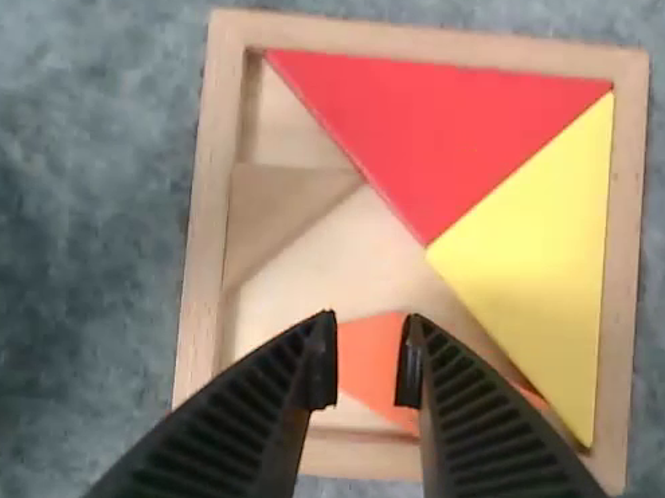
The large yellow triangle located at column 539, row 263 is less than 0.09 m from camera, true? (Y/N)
N.
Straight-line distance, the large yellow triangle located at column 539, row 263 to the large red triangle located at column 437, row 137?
That's roughly 43 mm.
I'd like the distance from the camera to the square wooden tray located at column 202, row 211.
It's about 167 mm away.
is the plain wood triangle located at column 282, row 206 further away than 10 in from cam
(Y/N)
N.
